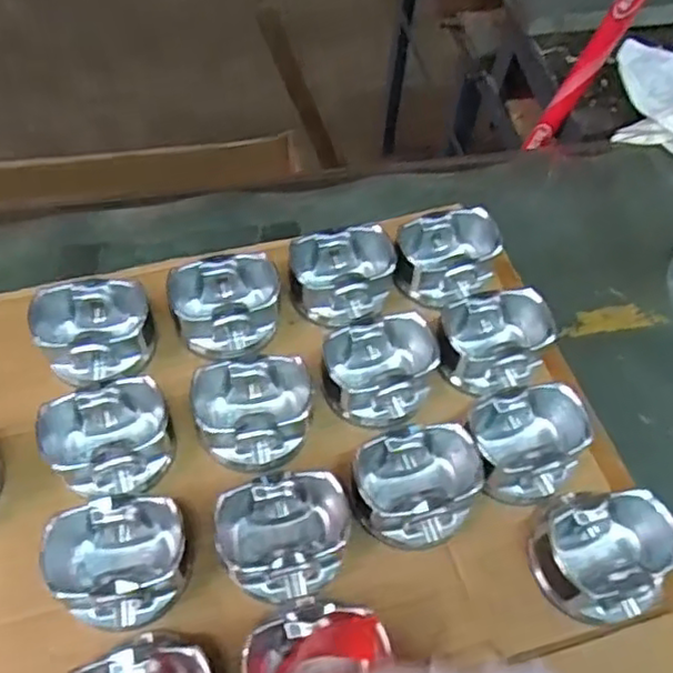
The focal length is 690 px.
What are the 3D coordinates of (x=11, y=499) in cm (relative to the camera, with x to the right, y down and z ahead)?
(-19.1, 9.6, 40.9)

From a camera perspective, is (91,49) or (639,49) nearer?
(639,49)

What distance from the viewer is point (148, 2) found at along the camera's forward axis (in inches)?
85.99

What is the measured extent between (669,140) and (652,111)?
0.040 meters

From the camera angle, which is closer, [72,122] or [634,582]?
[634,582]

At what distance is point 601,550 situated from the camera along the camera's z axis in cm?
39.9

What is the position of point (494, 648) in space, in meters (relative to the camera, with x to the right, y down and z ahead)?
(0.086, 0.168, 0.376)

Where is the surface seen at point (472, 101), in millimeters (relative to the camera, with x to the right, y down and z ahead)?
(191, -329, 973)

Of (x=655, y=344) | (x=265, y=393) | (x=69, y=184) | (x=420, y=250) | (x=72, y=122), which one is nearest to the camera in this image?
(x=265, y=393)

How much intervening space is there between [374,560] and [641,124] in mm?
527

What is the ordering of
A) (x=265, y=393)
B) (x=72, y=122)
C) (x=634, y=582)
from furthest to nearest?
1. (x=72, y=122)
2. (x=265, y=393)
3. (x=634, y=582)

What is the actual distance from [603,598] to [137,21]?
2.275 m

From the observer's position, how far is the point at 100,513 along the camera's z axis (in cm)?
36.8

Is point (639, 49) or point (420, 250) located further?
point (639, 49)

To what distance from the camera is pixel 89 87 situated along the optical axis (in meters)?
2.161

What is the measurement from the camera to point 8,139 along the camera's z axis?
2057mm

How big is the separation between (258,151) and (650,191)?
0.601 metres

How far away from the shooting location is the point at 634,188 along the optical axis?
2.292ft

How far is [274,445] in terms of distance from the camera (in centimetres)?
41.1

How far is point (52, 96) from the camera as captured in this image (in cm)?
212.8

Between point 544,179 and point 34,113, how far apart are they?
187.5 cm

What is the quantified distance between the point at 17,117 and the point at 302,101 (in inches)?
58.80

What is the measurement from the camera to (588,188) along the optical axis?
2.206ft
